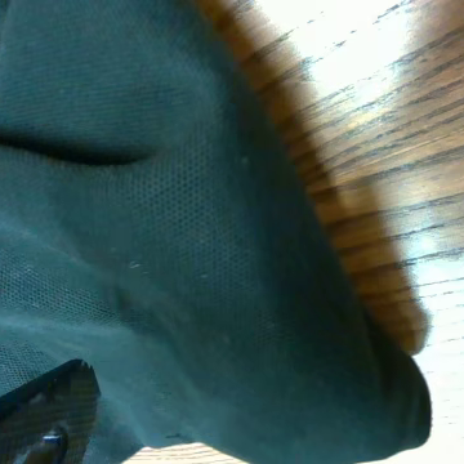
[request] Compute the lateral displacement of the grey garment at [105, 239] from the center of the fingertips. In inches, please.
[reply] Measured left/right from the fingertips, the grey garment at [105, 239] sits 2.0 inches left.
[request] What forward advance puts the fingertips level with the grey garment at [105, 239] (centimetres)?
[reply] Projected onto the approach axis, the distance from the fingertips to the grey garment at [105, 239] comes to 3.2 centimetres.
